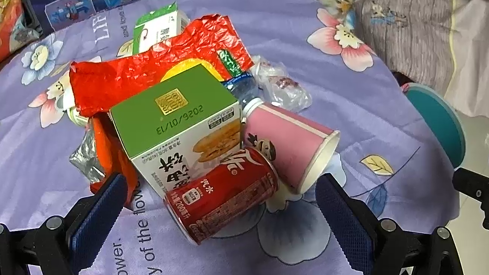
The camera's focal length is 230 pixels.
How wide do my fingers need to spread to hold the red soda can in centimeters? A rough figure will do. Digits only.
4

